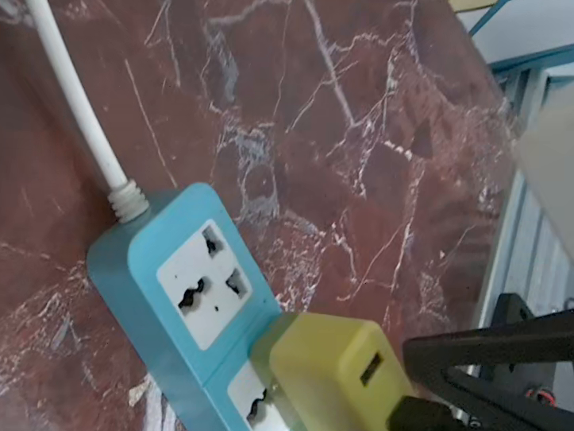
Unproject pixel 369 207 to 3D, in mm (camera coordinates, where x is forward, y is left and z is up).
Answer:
(332, -43, 5)

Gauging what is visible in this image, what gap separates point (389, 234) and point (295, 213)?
0.265 ft

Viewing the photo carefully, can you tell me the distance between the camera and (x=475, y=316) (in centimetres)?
40.4

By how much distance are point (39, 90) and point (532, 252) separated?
0.405m

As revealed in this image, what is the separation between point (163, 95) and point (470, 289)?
0.261 metres

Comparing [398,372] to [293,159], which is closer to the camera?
[398,372]

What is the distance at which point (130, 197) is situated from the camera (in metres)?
0.196

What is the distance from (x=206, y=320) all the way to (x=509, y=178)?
34.3 cm

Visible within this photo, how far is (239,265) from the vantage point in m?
0.211

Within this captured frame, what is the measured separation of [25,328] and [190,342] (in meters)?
0.059

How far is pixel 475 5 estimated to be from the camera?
0.520 meters

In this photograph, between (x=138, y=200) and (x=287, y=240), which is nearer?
(x=138, y=200)

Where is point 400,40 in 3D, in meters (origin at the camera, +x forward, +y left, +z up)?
(0.383, -0.070, 0.110)

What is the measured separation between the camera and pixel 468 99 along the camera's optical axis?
43.8cm

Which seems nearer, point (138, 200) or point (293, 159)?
point (138, 200)

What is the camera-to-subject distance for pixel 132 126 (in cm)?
21.7

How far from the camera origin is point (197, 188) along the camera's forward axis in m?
0.200

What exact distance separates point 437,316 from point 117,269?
0.243 m

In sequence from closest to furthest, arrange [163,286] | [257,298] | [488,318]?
[163,286]
[257,298]
[488,318]

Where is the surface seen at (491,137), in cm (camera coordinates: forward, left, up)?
(45.8, -14.8, 5.7)

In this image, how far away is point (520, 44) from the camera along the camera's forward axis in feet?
1.760

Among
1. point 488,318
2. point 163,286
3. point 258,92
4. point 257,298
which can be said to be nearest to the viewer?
point 163,286

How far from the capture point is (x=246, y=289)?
21.2cm
